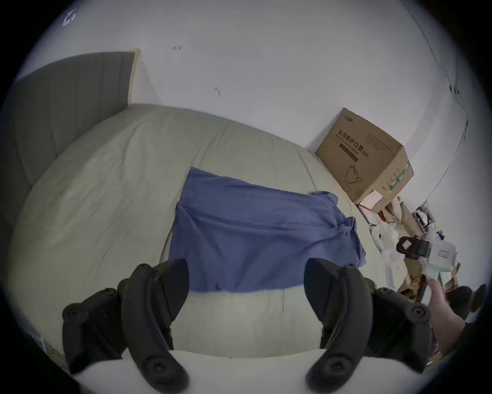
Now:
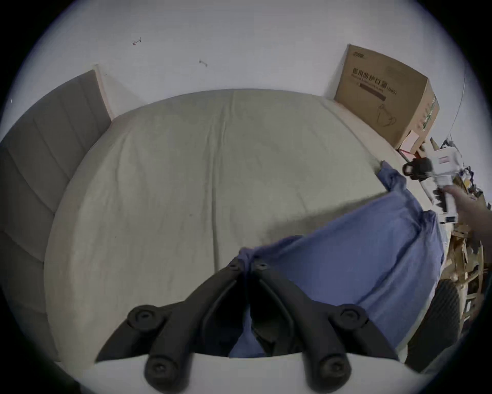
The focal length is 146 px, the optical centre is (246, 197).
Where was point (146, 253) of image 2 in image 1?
[131, 205]
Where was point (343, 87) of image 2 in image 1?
[326, 144]
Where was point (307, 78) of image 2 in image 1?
[296, 129]
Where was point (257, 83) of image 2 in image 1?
[253, 122]
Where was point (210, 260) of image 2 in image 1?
[170, 221]
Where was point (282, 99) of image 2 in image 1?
[266, 141]
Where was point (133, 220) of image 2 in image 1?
[129, 184]
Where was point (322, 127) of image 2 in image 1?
[285, 171]
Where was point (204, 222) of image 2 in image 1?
[175, 200]
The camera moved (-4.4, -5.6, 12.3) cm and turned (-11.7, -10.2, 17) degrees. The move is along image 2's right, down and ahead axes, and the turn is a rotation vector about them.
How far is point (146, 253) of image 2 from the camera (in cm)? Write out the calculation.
In image 1: (131, 205)
Lens distortion: too large to triangulate
Estimated depth ≈ 17.3 cm
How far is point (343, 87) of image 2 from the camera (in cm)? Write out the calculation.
In image 1: (326, 144)
Lens distortion: too large to triangulate
Estimated depth ≈ 68.8 cm
